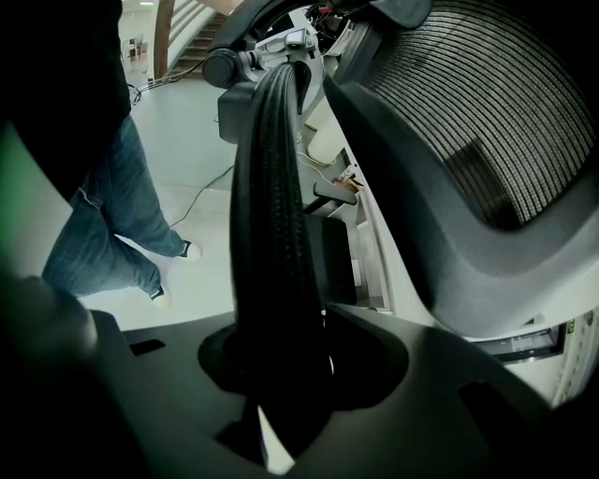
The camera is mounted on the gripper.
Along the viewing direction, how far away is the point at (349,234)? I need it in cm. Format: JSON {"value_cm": 110.5}
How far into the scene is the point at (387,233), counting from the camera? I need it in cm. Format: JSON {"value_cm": 60.9}
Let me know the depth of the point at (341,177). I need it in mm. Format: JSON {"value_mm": 1301}
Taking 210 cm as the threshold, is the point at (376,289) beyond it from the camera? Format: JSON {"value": false}
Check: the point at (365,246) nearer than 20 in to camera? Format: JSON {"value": false}
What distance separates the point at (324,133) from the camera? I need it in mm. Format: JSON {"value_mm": 1048}
